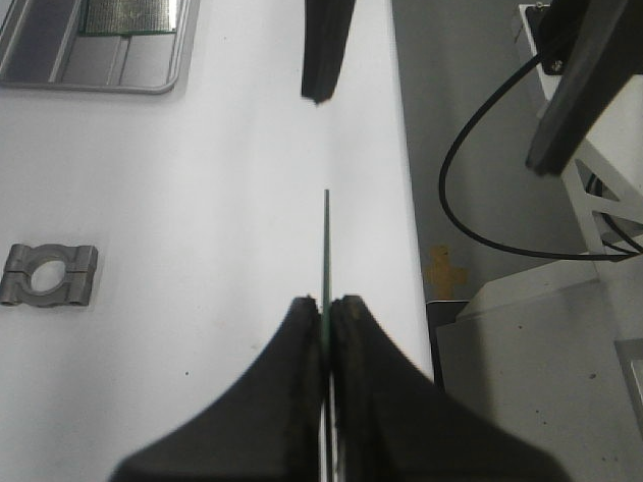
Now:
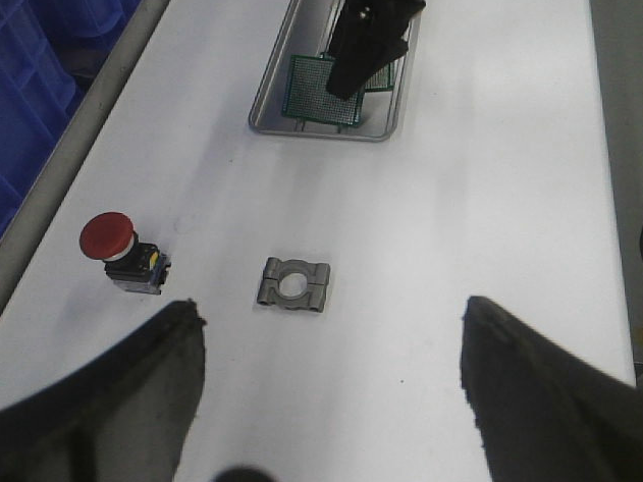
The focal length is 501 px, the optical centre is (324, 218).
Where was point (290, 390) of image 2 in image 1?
[46, 408]
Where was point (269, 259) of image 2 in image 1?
[14, 247]
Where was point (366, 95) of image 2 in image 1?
[141, 38]
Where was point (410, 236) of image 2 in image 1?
[197, 204]
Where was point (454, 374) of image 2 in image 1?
[247, 355]
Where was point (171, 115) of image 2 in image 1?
out of view
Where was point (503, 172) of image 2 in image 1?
[300, 126]
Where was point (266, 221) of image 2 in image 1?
[12, 198]
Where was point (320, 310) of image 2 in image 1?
[84, 303]
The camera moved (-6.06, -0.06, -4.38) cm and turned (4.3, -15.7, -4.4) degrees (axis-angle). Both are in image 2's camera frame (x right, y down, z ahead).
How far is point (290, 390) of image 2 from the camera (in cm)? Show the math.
Match in image 1: (46, 408)
Lens distortion: small
Without the rotation = (46, 408) rotated by (-4.3, 15.7, 4.4) degrees = (187, 414)
Disparity in x = 187 - 290 = -103 px
Pixels from centre = 187 - 324 = -137 px
Depth = (focal length · move right - pixels from centre · move ahead) / disparity = (501 · (-6.06) - (-137) · (-4.38)) / (-103) = (-3036.06 - 600.06) / (-103) = -3636.12 / (-103) = 35.3 cm
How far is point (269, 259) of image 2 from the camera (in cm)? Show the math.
Match in image 1: (14, 247)
Lens distortion: small
Without the rotation = (14, 247) rotated by (-4.3, 15.7, 4.4) degrees = (176, 263)
Disparity in x = 176 - 269 = -93 px
Pixels from centre = 176 - 324 = -148 px
Depth = (focal length · move right - pixels from centre · move ahead) / disparity = (501 · (-6.06) - (-148) · (-4.38)) / (-93) = (-3036.06 - 648.24) / (-93) = -3684.3 / (-93) = 39.6 cm
